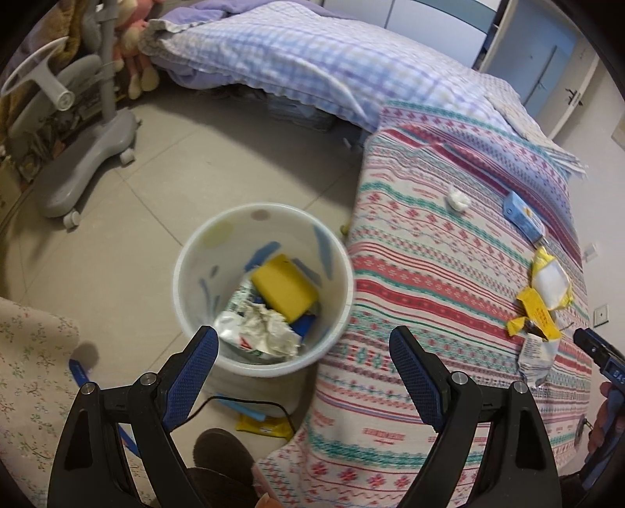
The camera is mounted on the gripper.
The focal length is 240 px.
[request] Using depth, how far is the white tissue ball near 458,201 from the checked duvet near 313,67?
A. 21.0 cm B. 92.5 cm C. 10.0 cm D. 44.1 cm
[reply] D
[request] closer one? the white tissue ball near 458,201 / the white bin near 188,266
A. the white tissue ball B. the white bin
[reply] B
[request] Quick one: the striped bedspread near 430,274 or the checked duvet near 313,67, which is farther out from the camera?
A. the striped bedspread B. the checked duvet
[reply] B
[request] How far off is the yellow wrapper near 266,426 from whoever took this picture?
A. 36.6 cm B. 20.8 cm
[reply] A
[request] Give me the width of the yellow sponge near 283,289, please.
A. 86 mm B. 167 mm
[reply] A
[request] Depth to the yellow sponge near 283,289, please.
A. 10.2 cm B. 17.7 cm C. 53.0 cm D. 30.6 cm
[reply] D
